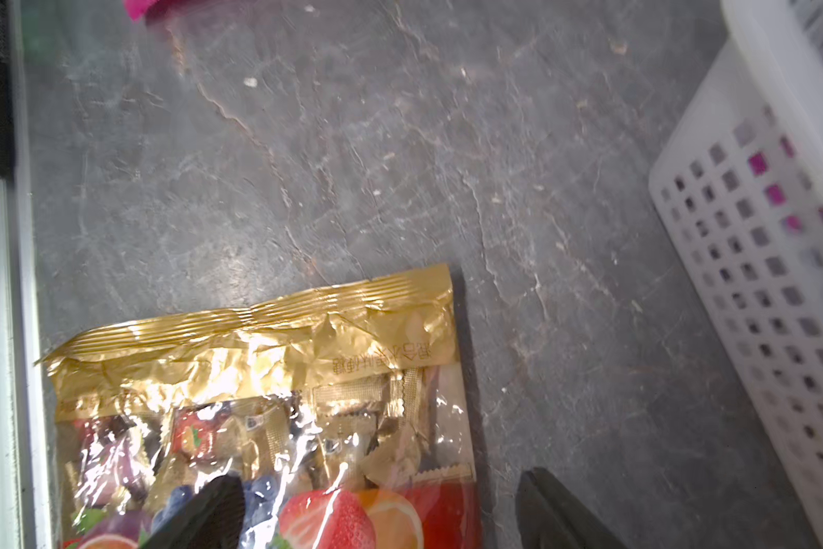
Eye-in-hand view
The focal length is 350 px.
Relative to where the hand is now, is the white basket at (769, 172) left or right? Confirmed: right.
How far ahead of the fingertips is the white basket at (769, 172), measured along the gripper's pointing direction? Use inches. About 2.2 in along the axis.
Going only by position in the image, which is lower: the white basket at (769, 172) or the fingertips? In the image, the fingertips appear lower than the white basket at (769, 172).
